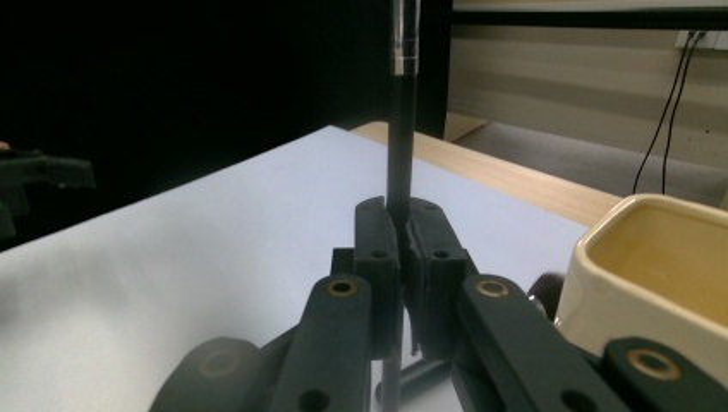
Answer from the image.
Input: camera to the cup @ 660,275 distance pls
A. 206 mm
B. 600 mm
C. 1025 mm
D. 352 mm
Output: A. 206 mm
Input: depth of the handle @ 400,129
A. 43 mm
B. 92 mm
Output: B. 92 mm
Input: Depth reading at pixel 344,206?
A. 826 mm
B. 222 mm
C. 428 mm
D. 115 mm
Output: C. 428 mm
